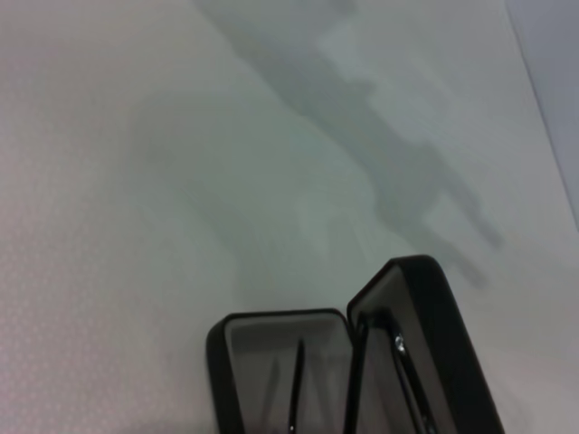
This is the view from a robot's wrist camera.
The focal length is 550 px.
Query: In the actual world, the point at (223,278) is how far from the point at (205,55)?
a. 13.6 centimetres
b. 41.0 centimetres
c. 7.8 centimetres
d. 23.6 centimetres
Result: a. 13.6 centimetres
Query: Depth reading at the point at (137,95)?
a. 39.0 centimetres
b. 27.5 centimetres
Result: b. 27.5 centimetres
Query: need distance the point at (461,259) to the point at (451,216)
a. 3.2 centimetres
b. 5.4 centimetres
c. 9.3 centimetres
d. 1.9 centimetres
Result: a. 3.2 centimetres
